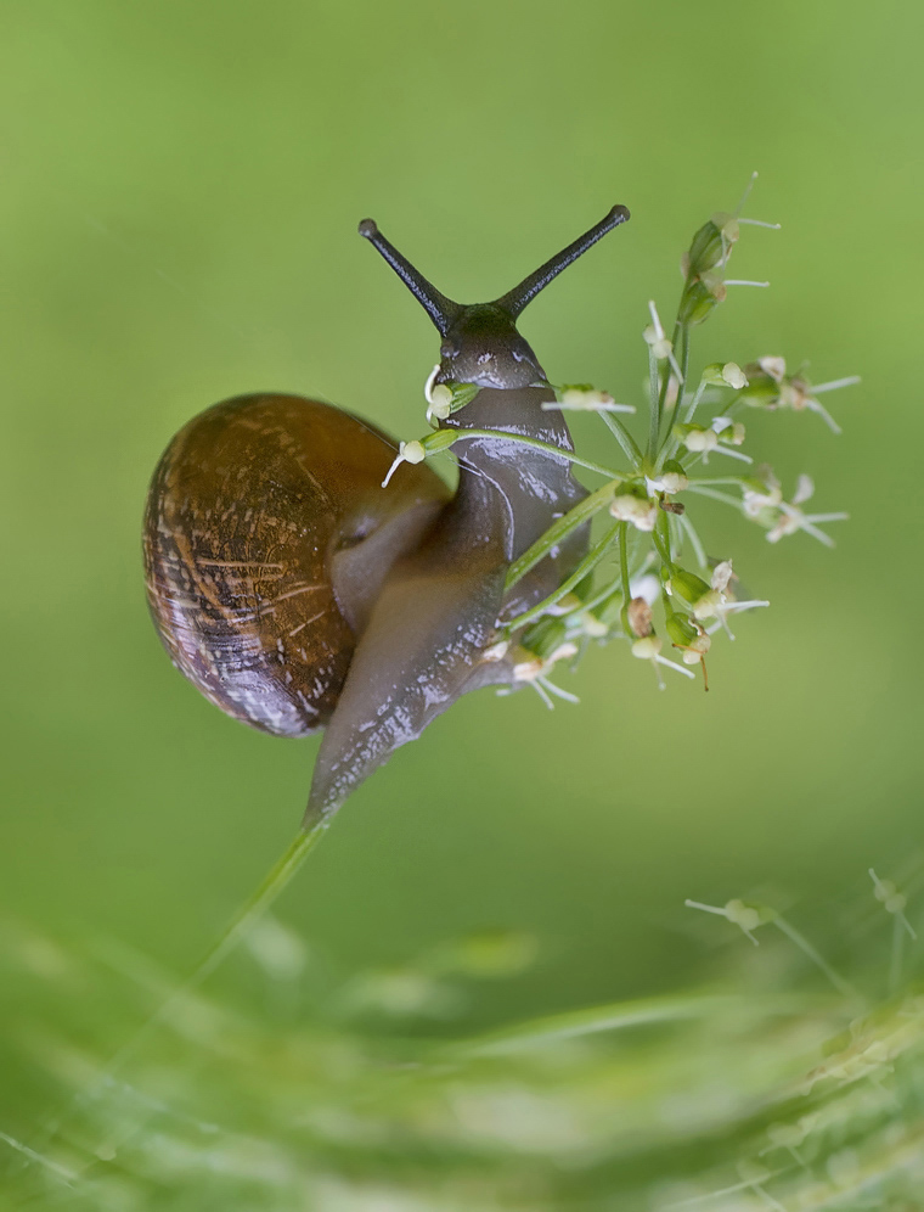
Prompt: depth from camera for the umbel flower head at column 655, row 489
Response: 7.2 centimeters

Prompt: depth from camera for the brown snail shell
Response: 7.7 centimeters

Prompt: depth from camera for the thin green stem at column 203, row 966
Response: 8.9 centimeters

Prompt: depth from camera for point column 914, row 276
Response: 9.3 centimeters

